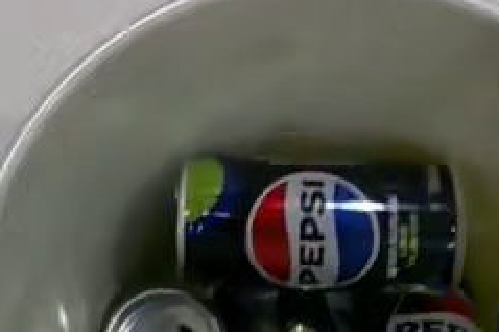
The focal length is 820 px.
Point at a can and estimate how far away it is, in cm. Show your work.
Pixel: (222, 220)
Edge pixels: (179, 219), (462, 231)
Span in pixels = sqrt((462 - 179)**2 + (231 - 219)**2) = 283 px
Real span ~ 10.5 cm
Depth = focal length * real span / span in pixels = 820 * 10.5 / 283 = 30.4 cm
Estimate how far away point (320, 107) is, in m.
0.32
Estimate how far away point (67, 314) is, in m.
0.29
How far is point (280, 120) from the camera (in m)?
0.33
